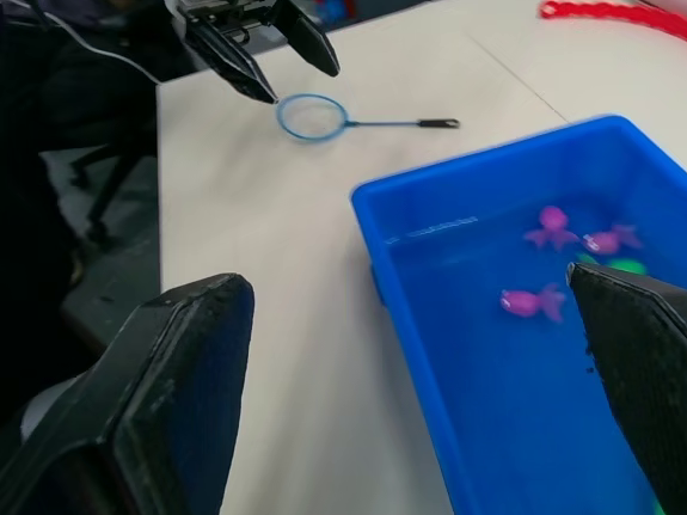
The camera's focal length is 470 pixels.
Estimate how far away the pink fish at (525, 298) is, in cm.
31.1
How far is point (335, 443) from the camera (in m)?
0.277
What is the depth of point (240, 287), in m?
0.091
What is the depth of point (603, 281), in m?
0.086
